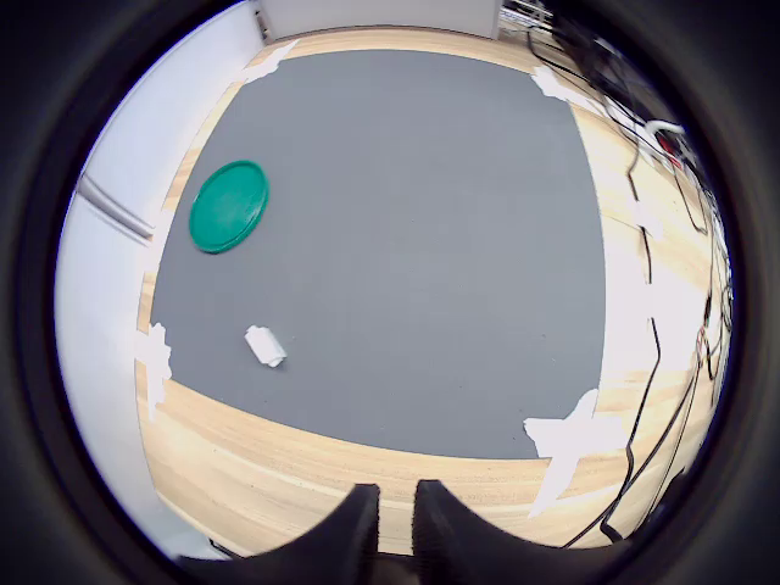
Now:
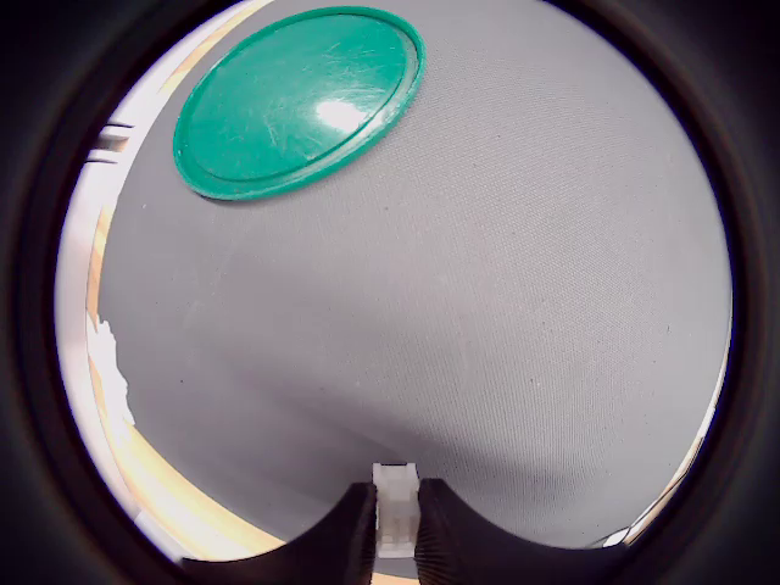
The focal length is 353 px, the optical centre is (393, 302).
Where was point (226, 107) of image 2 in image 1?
[208, 218]
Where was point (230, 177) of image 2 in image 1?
[216, 243]
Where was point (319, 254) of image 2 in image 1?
[246, 260]
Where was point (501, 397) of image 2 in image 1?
[308, 287]
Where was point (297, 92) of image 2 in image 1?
[232, 209]
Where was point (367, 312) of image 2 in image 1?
[261, 272]
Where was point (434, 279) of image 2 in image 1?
[278, 256]
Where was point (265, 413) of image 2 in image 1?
[234, 321]
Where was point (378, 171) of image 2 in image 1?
[259, 230]
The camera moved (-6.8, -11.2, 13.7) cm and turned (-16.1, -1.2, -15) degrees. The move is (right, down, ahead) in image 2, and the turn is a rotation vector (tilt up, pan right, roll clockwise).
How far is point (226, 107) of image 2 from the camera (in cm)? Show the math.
In image 1: (208, 218)
Lens distortion: too large to triangulate
Depth by eye ~ 7.5 cm
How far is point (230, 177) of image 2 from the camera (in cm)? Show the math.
In image 1: (216, 243)
Lens distortion: too large to triangulate
Depth by eye ~ 7.7 cm
